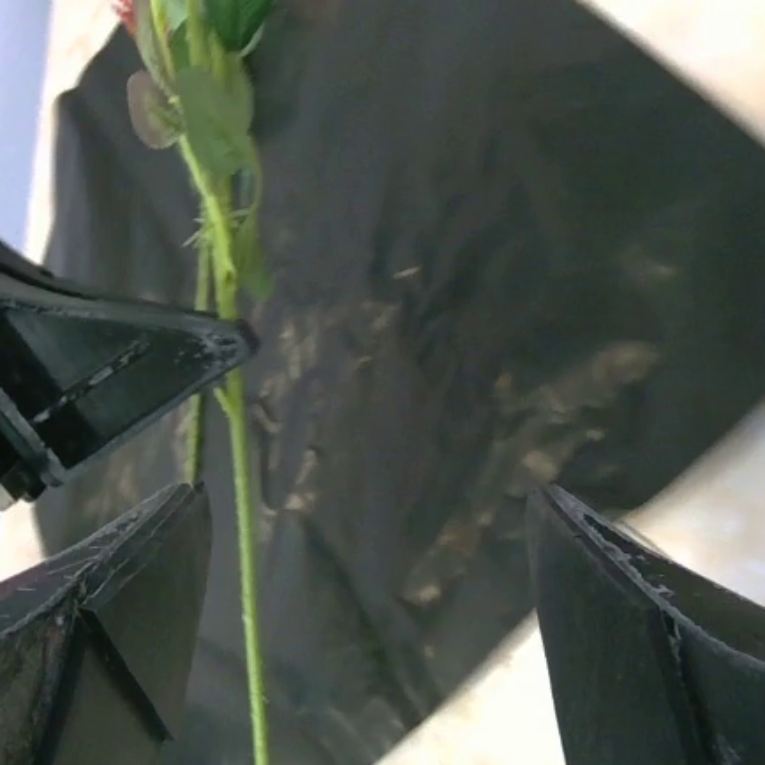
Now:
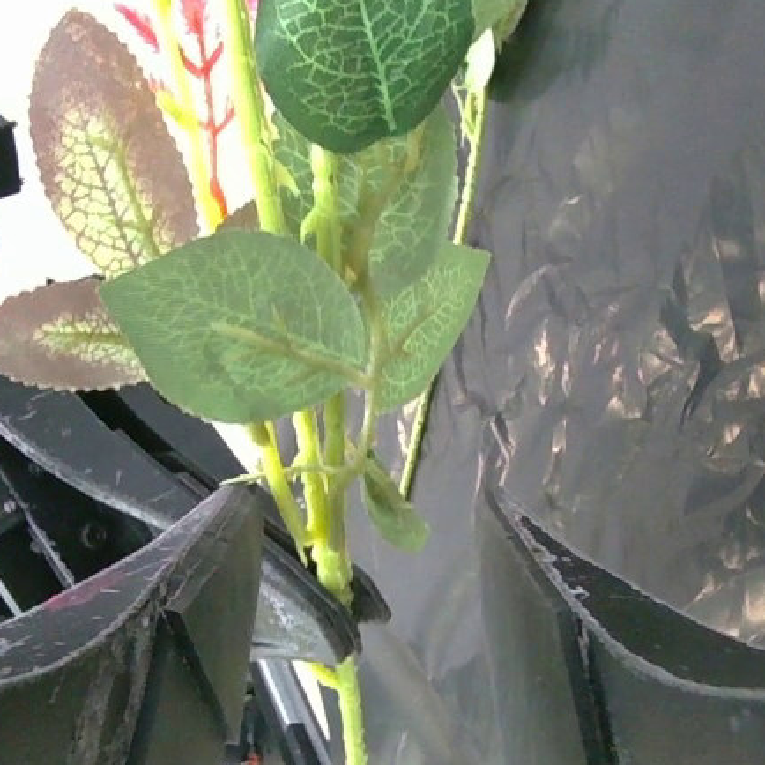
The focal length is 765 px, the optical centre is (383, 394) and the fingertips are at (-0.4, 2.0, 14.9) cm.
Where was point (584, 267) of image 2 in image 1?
[308, 262]
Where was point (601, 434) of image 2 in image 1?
[346, 386]
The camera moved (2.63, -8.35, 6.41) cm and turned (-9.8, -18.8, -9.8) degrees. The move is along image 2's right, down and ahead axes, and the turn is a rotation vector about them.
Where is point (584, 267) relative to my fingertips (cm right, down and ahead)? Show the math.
In image 1: (308, 262)
Lens distortion: small
With the camera's turn undone = (308, 262) rotated by (9.8, 18.8, 9.8) degrees = (602, 126)
Parallax in y = 126 - 267 = -141 px
Pixels from centre = 126 - 394 = -268 px
Depth = (focal length × move down - pixels from centre × move ahead) / parallax = (765 × (-8.35) - (-268) × 6.41) / (-141) = (-6387.75 - (-1717.88)) / (-141) = -4669.87 / (-141) = 33.1 cm
Right of the camera = (x - centre x) × depth / focal length = (584 - 383) × 33.1 / 765 = 8.7 cm
Down from the camera = (y - centre y) × depth / focal length = (267 - 394) × 33.1 / 765 = -5.5 cm
Offset = (right, down, depth) - fingertips = (8.7, -5.5, 33.1) - (-0.4, 2.0, 14.9) = (9.1, -7.5, 18.2) cm
Between the fingers? no
